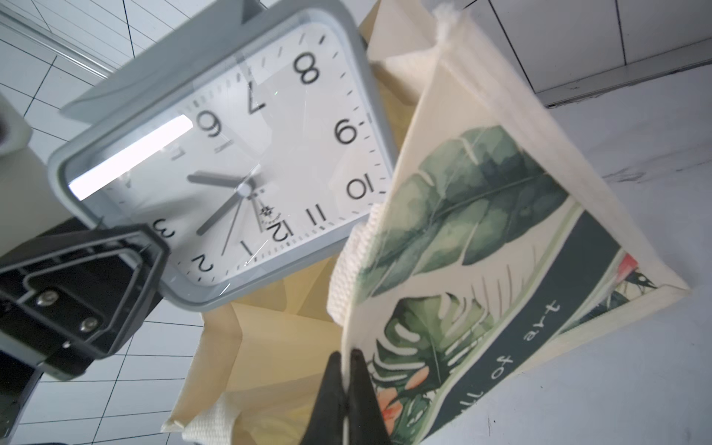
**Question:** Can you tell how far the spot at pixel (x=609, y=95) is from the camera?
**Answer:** Approx. 0.255 m

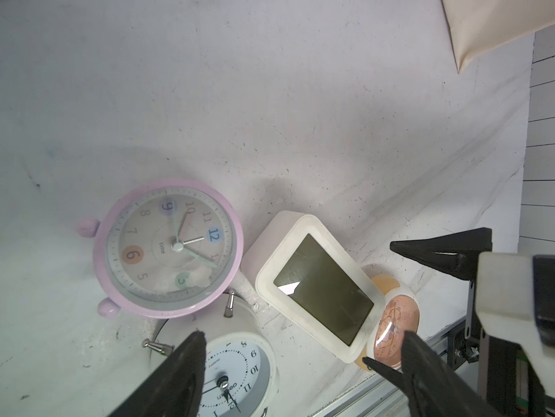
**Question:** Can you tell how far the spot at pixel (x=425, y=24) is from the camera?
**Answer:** Approx. 0.301 m

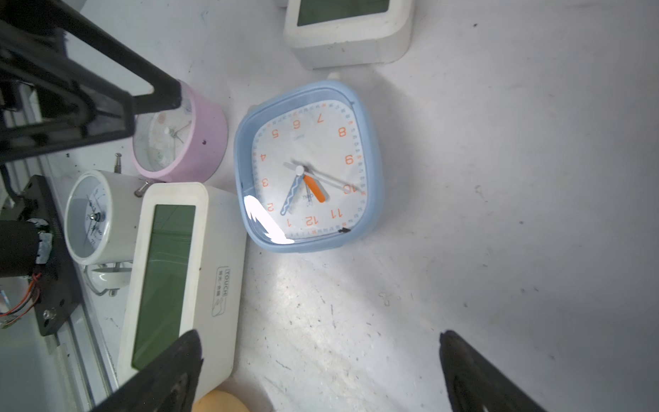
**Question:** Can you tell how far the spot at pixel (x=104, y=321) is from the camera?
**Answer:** Approx. 0.235 m

